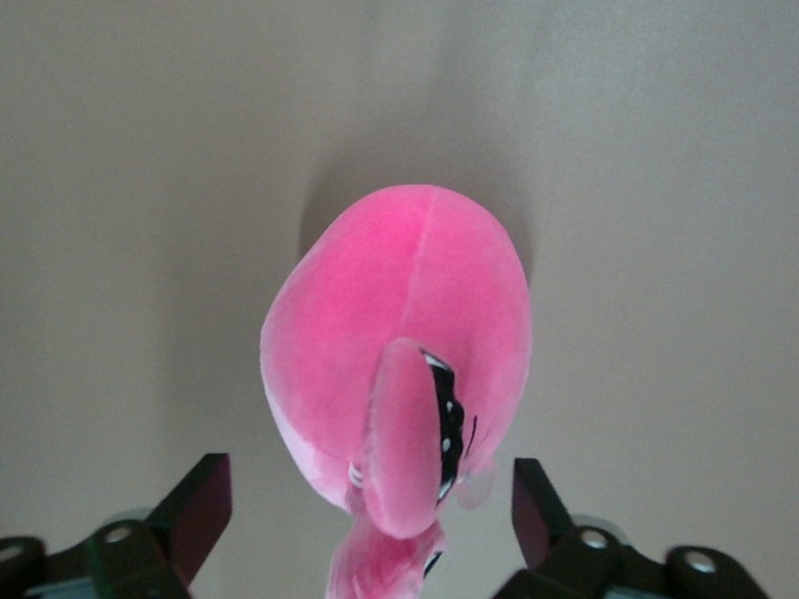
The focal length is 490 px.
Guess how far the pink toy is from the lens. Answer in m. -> 0.182 metres.
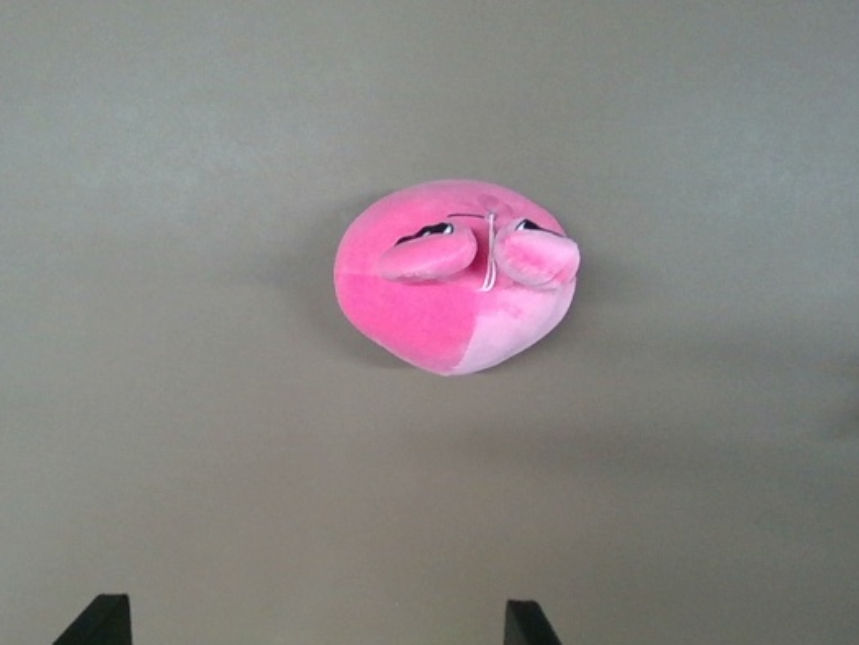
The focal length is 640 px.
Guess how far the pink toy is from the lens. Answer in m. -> 0.387 metres.
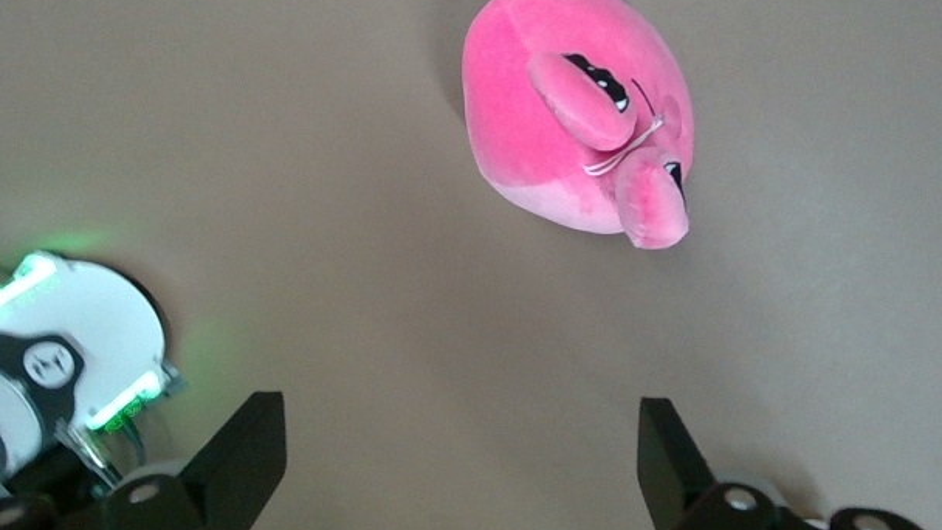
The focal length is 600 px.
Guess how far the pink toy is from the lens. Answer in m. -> 0.289 metres.
